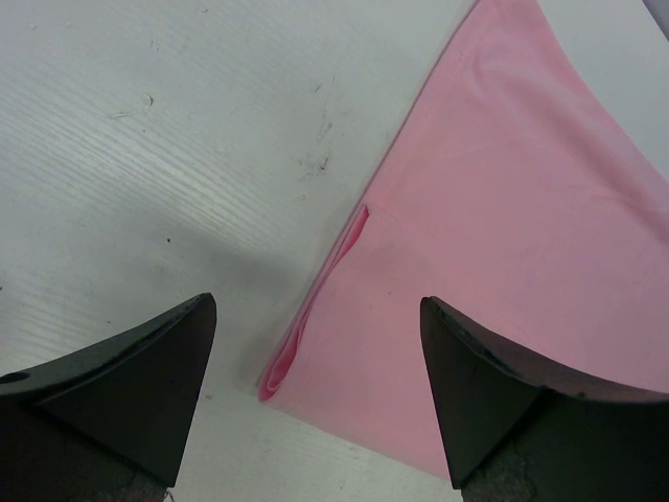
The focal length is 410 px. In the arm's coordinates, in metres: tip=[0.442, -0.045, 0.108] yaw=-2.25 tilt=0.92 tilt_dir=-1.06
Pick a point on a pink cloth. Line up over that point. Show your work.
Pink cloth: at (512, 206)
Spot straight below the gripper: (254, 277)
Offset right in the picture: about 0.195 m
Offset up in the picture: about 0.045 m
Picture right, in the arm's axes = (cos(yaw), sin(yaw)) = (cos(-2.25), sin(-2.25)) = (-0.628, -0.778)
Picture up, in the arm's axes = (-sin(yaw), cos(yaw)) = (0.778, -0.628)
Move = offset right * picture right + offset up * picture up = 0.195 * (-0.628, -0.778) + 0.045 * (0.778, -0.628) = (-0.087, -0.180) m
Target = tip + move = (0.442, -0.045) + (-0.087, -0.180) = (0.355, -0.225) m
Distance to move = sqrt((-0.087)^2 + (-0.180)^2) = 0.200 m
Lined up before the move (within 0.02 m)? 0.200 >= 0.02, so no
